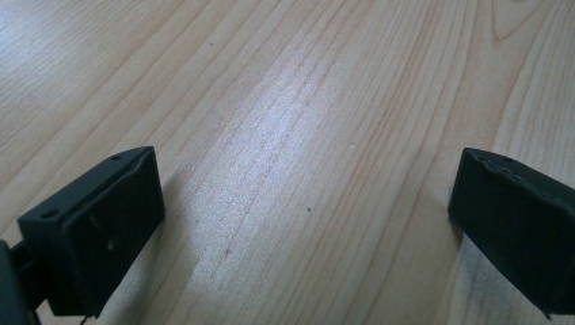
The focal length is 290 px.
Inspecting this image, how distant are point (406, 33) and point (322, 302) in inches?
4.44

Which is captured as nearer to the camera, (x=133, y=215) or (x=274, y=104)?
(x=133, y=215)

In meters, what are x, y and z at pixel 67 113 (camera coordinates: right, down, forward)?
(-0.081, -0.018, 0.108)

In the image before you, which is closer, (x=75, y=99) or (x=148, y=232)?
(x=148, y=232)

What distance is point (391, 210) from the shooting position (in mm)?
96

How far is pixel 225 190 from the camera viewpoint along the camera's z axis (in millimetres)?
98

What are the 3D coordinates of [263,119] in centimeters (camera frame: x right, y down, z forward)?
(-0.8, -1.5, 10.8)

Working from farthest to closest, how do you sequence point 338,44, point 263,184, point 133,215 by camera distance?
point 338,44
point 263,184
point 133,215

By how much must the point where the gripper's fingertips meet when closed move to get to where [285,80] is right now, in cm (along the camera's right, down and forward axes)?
(-1.1, -3.9, 0.3)

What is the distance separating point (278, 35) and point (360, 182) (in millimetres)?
71

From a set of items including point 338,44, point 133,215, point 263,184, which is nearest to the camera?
point 133,215

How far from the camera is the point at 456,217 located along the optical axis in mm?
91

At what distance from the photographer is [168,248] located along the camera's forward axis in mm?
90

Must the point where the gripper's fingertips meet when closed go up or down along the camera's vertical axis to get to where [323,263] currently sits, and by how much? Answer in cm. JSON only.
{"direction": "down", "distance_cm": 2.4}

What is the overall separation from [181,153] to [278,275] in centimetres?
5.3

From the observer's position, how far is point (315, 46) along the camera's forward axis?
0.122 metres

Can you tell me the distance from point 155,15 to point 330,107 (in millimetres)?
87

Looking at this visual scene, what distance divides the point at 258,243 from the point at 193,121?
0.050 m

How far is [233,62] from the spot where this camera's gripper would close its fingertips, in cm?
5.7

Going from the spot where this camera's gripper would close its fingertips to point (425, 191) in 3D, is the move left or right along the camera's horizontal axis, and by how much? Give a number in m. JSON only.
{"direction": "right", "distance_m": 0.036}

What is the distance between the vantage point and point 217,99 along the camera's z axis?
0.111 m

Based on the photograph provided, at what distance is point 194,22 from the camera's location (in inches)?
4.96

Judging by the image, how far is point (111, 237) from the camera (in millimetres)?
65

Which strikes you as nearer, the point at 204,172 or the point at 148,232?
the point at 148,232

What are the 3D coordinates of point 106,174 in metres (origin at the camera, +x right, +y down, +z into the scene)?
(-0.042, 0.003, 0.068)

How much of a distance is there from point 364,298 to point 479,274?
1.45 inches

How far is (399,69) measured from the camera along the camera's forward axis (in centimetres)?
11.8
